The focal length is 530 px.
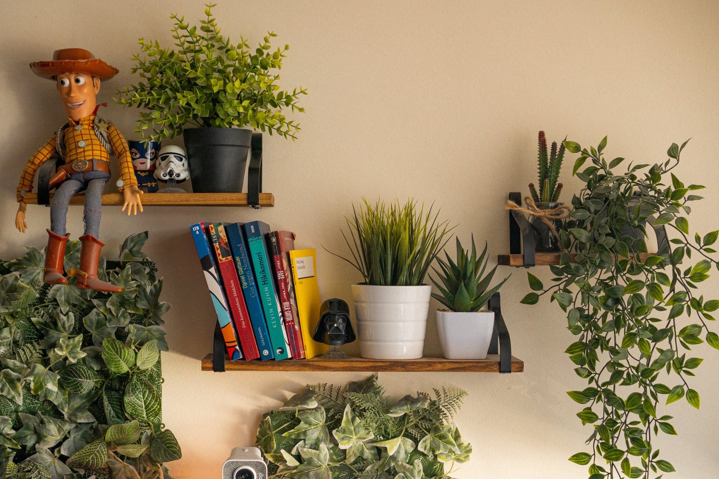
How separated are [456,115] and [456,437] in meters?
0.72

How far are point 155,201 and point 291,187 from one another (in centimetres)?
29

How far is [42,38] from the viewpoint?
119 centimetres

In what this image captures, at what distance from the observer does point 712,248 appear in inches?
47.1

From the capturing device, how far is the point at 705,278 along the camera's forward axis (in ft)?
3.35

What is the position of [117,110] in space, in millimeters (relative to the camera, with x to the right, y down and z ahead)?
(-549, -292, 1192)

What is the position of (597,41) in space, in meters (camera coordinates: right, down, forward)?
(0.54, -0.45, 1.21)

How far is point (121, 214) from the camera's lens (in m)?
1.19

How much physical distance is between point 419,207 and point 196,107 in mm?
522

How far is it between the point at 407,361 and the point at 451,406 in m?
0.21

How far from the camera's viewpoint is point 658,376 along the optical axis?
1.20 meters

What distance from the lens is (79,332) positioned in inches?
45.0

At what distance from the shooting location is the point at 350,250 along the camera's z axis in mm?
1201

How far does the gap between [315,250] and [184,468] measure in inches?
22.7

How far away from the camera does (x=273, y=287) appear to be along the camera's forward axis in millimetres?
1068

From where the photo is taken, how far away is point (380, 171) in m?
1.21

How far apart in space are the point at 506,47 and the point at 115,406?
1.17 metres

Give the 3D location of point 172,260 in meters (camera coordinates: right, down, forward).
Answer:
(-0.42, 0.05, 1.19)
